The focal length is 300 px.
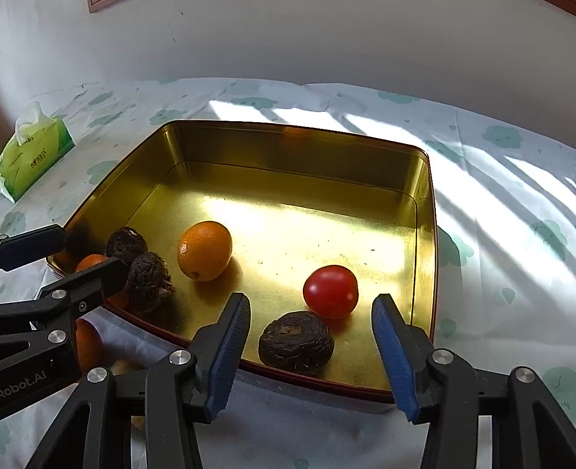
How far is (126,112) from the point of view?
41.1 cm

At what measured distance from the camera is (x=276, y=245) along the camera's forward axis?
209 millimetres

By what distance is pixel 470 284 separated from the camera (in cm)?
17.4

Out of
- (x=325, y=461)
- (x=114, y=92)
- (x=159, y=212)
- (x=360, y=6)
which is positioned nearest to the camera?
(x=325, y=461)

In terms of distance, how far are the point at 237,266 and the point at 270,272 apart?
0.078 feet

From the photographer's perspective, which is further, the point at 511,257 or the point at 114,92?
the point at 114,92

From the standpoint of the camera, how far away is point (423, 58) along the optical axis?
405mm

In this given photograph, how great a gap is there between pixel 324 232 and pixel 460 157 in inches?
7.34

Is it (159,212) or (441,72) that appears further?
(441,72)

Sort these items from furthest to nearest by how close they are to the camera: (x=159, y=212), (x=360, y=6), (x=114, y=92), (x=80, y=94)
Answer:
(x=80, y=94)
(x=114, y=92)
(x=360, y=6)
(x=159, y=212)

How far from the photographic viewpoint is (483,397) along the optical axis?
0.059 meters

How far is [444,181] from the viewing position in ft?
0.807

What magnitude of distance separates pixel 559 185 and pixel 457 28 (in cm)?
31.0

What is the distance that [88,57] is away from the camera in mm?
668

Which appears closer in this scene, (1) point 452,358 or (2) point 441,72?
(1) point 452,358

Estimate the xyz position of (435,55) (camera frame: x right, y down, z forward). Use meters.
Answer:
(0.249, -0.309, 0.392)

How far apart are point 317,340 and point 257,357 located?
0.145 ft

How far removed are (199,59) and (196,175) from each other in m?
0.471

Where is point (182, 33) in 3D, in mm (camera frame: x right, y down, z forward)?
(-253, -457, 532)

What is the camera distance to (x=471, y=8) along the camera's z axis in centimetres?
30.1

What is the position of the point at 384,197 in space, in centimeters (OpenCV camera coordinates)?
(7.9, -3.0, 23.2)

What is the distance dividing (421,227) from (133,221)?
236 mm

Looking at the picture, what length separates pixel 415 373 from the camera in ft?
0.222
